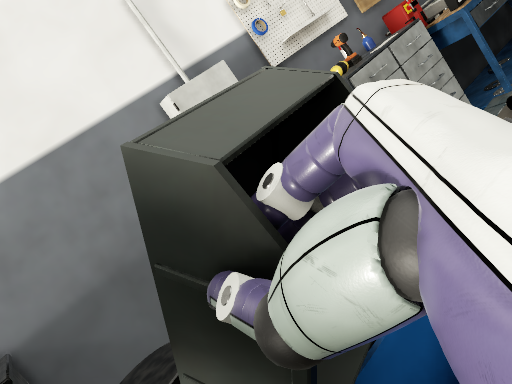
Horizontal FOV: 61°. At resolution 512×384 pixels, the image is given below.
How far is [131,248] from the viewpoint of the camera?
7.479 ft

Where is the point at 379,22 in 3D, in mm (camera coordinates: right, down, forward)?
(997, -1369, 3537)

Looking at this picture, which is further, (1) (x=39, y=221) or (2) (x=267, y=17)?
(2) (x=267, y=17)

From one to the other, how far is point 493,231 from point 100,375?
2359 millimetres

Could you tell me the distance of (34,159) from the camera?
212.6 cm

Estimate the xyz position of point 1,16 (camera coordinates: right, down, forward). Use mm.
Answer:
(-1256, -866, 2161)

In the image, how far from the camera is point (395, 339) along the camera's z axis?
308mm

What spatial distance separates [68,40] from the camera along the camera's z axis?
230.1 cm

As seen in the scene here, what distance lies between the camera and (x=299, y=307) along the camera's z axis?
0.315ft

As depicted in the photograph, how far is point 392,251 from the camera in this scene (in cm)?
8.0

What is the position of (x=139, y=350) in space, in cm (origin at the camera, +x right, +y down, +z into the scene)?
(-58.9, 80.1, 221.4)

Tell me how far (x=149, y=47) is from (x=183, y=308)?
100.25 inches

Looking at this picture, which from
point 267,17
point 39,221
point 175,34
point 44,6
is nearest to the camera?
point 39,221

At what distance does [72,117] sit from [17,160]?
34.2 centimetres

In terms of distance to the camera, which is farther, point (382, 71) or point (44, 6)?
point (382, 71)

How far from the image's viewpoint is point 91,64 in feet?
7.674

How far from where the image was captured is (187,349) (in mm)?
220

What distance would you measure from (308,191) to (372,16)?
147.86 inches

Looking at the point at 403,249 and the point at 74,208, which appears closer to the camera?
the point at 403,249

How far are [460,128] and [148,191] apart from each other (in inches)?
4.81

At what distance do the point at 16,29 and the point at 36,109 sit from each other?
1.368ft

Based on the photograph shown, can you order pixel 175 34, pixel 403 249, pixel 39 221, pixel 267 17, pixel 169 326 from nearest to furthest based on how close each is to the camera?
pixel 403 249
pixel 169 326
pixel 39 221
pixel 175 34
pixel 267 17

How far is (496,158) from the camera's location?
2.73 inches
